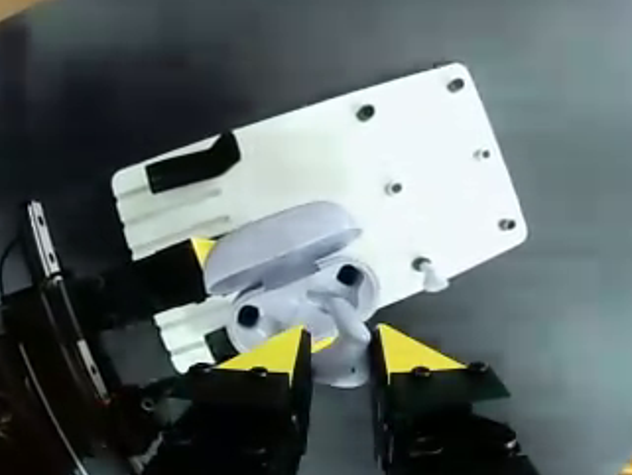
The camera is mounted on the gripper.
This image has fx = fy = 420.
Q: Is the spot at 532,38 set back farther from the camera than the open case @ 282,271?
A: Yes
Q: Now determine: the spot at 123,14 or the small pale earbud @ 339,320, which is farther from the camera?
A: The spot at 123,14
Q: What's the difference between how far the spot at 284,192 is and how far the spot at 48,271 is from the camera? Measure in centimeters.
A: 16.3 cm
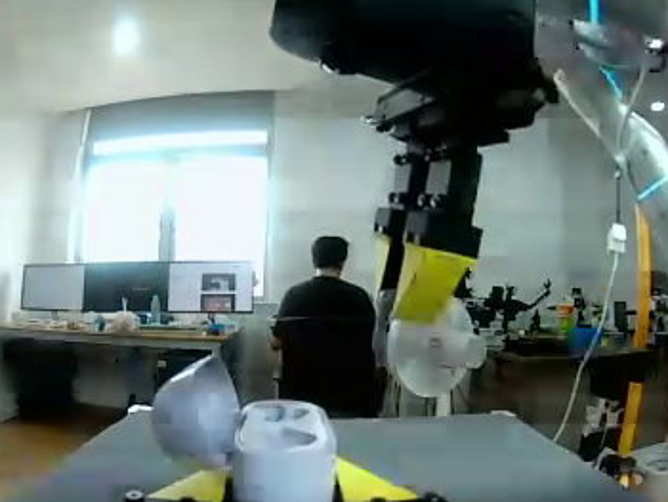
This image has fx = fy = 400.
Q: Is the lavender earbud case @ 283,474 set back farther from the camera than the spot at 216,294?
A: No
Q: Now determine: the spot at 182,180 or the spot at 411,142, which is farther from the camera?
A: The spot at 182,180
Q: What's the difference between how far the spot at 602,281 is and how far the spot at 407,361 is from the camera? Measure in centimeters.
A: 166.7 cm
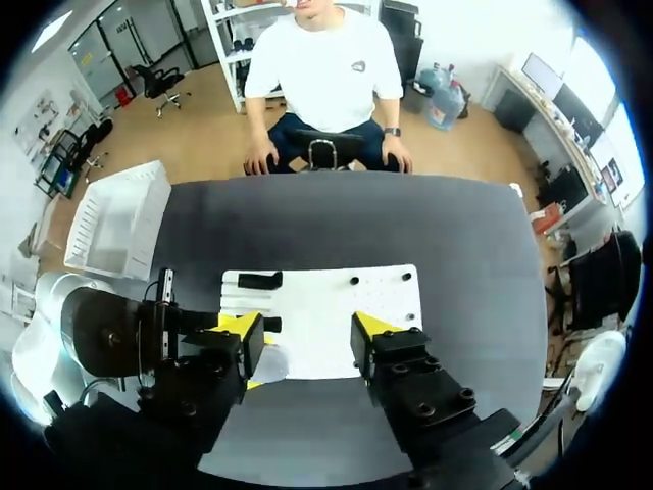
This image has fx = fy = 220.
Q: Is the spot at 424,160 set back farther from the camera than the spot at 309,278?
A: Yes
Q: Now determine: the spot at 319,242 or the board @ 337,307, which is farther from the camera?
A: The spot at 319,242
Q: What's the difference between how far the spot at 488,226 is and how far the spot at 445,331 is from the camera? Measure in centimeters.
A: 6.3 cm
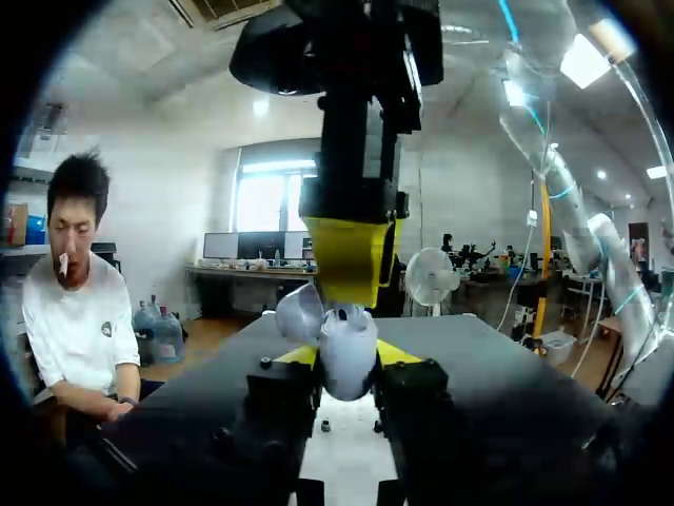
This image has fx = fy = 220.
Q: Is the spot at 345,258 set back farther from the camera than the spot at 519,312?
A: No
Q: Now determine: the spot at 186,170 or the spot at 244,159, which is farther from the camera?
A: The spot at 244,159
